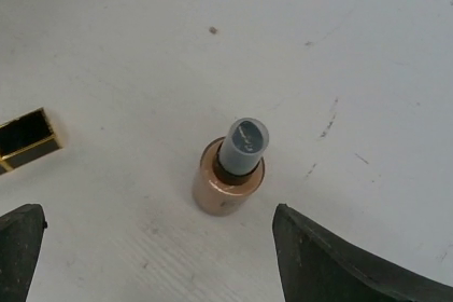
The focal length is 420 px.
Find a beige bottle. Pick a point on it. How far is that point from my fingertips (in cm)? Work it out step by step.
Where the fingertips would meet: pixel (156, 217), depth ~ 14.9 cm
Beige bottle: pixel (230, 175), depth ~ 22.0 cm
Forward = object depth - fingertip depth = 22.0 - 14.9 = 7.1 cm
Right of the fingertips ~ 3.6 cm
Down from the fingertips ~ -1.4 cm
Straight-line distance = sqrt(forward**2 + right**2 + down**2) = sqrt(7.1**2 + 3.6**2 + (-1.4)**2) = 8.1 cm
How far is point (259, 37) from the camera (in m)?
0.321
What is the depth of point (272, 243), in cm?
27.4
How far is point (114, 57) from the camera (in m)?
0.309
